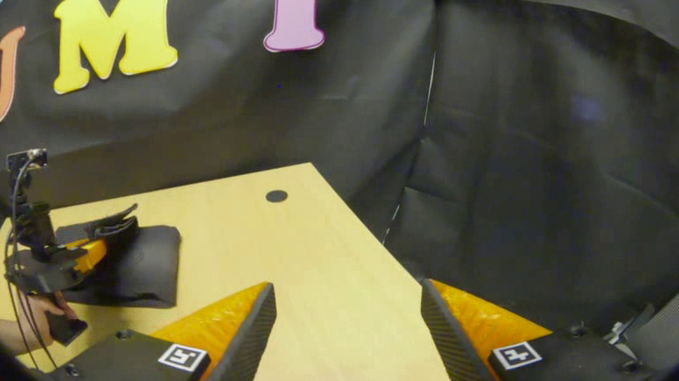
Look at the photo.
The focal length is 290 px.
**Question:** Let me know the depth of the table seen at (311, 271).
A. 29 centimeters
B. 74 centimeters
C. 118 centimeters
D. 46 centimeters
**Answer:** D

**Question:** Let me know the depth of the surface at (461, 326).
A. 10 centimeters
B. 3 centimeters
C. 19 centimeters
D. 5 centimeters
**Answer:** A

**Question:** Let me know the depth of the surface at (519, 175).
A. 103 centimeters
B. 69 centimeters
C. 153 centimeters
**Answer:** B

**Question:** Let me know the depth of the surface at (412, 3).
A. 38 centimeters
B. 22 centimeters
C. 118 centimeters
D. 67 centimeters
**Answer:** D

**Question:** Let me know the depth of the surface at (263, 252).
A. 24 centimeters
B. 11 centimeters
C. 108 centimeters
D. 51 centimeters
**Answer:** D

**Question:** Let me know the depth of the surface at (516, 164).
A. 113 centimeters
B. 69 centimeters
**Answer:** B

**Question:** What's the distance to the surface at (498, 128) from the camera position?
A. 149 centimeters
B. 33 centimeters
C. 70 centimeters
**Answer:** C

